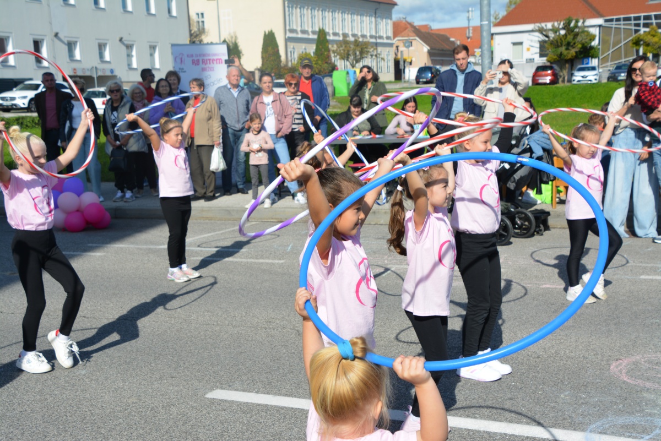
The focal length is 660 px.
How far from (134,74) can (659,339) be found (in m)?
53.5

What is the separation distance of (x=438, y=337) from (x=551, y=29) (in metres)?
48.6

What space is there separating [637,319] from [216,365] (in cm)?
369

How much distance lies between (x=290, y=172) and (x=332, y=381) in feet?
3.01

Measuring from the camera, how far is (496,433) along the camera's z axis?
157 inches

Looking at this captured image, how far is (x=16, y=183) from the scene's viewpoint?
5.24m

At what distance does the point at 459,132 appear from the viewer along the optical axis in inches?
185

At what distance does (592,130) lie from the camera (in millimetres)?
6395

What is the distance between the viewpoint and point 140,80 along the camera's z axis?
53.0m

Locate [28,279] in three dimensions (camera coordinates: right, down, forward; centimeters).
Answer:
(-243, 47, 527)

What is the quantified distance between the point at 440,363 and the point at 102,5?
5281 centimetres

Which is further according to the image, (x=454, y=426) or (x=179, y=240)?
(x=179, y=240)

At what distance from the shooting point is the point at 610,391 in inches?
176

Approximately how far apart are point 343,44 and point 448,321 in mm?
73296

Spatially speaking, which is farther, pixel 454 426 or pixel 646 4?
pixel 646 4

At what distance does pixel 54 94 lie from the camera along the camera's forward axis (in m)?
12.8

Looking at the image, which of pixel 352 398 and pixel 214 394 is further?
pixel 214 394

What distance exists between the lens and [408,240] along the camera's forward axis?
4078 mm

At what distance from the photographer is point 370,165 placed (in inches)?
189

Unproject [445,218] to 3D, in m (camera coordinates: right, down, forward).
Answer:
(0.72, -0.01, 4.13)

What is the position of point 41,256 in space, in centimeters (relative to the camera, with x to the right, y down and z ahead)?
(-233, 29, 529)

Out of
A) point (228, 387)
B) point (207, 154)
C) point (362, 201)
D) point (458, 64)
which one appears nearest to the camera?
point (362, 201)

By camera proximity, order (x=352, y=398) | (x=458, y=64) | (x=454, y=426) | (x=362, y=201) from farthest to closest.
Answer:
1. (x=458, y=64)
2. (x=454, y=426)
3. (x=362, y=201)
4. (x=352, y=398)
